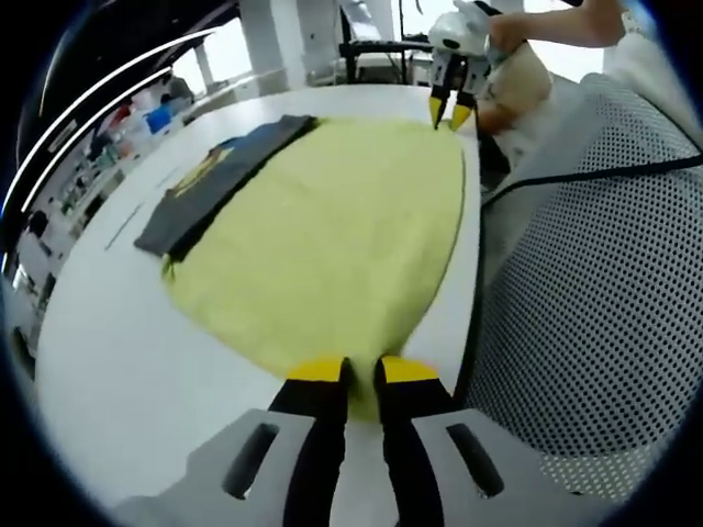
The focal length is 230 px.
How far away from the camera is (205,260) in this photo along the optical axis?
182 mm

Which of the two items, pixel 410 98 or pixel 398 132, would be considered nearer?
pixel 398 132

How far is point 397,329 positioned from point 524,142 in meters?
0.95

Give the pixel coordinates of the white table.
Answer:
[121, 351]

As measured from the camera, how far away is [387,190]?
21.1 cm

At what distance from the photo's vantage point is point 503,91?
0.58m

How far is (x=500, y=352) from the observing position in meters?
0.11

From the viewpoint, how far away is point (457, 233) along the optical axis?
0.17 meters

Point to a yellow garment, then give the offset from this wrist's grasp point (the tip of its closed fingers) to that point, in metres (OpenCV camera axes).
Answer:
(330,231), offset (-0.023, -0.073, 0.062)

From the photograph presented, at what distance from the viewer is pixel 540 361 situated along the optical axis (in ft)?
0.27

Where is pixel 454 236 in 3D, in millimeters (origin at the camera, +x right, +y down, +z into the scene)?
(72, -17, 171)

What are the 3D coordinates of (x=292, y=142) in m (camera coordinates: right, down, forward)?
(-0.104, -0.176, 0.312)

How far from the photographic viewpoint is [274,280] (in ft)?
0.53

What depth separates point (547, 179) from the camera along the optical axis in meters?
0.12

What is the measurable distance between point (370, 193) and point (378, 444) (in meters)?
0.20

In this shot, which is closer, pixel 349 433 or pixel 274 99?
pixel 349 433

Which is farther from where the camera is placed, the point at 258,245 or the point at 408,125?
the point at 408,125

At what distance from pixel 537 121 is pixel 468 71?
2.273ft

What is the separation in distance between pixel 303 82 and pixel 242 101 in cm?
161.8

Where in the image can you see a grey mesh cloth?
(592,295)
